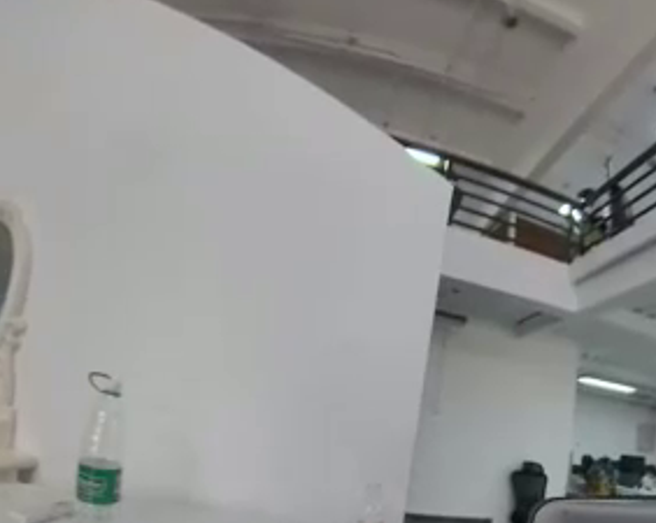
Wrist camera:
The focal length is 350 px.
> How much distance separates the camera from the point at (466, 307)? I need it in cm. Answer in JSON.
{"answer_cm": 329.0}
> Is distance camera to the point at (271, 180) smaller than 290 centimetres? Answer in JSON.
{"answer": true}
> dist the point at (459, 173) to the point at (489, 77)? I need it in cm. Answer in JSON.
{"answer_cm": 161.9}
